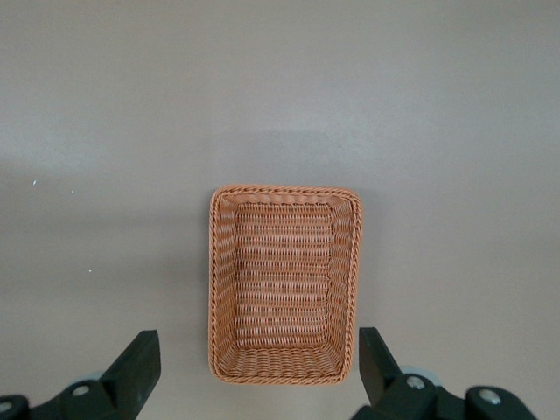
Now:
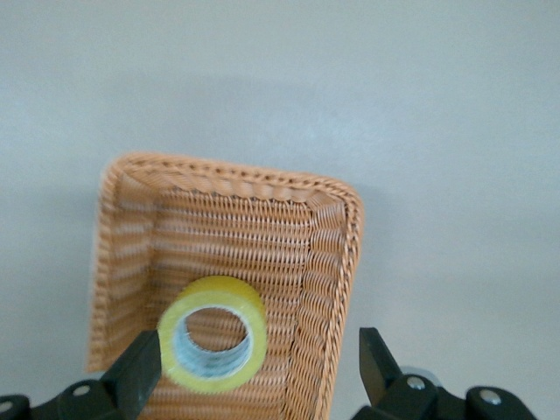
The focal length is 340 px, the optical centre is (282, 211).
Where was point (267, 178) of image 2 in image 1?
[303, 191]
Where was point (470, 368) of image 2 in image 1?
[446, 300]
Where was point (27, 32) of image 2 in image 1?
[154, 120]
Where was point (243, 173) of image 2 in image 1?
[290, 190]
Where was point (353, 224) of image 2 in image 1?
[357, 213]
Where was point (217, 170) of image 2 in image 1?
[275, 190]
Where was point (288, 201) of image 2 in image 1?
[316, 203]
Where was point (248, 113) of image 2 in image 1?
[287, 152]
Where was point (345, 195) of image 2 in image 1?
[350, 197]
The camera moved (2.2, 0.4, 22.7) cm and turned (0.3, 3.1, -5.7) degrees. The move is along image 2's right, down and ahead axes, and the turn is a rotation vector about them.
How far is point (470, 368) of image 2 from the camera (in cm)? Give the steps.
Same point in image 1: (446, 300)
Lens distortion: small
With the camera's turn undone = (446, 300) rotated by (-0.3, -3.1, 5.7) degrees = (415, 314)
Disparity in x = 415 - 470 = -55 px
Pixels from centre = 415 - 282 = 133 px
Depth = (focal length * move right - pixels from centre * move ahead) / disparity = (340 * 2.2 - 133 * 22.7) / (-55) = (748 - 3019.1) / (-55) = -2271.1 / (-55) = 41.3 cm
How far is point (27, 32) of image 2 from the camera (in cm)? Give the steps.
Same point in image 1: (154, 120)
Lens distortion: small
With the camera's turn undone = (154, 120) rotated by (-0.3, -3.1, 5.7) degrees = (143, 107)
Disparity in x = 143 - 27 = 116 px
Pixels from centre = 143 - 282 = -139 px
Depth = (focal length * move right - pixels from centre * move ahead) / disparity = (340 * 2.2 - (-139) * 22.7) / 116 = (748 - (-3155.3)) / 116 = 3903.3 / 116 = 33.6 cm
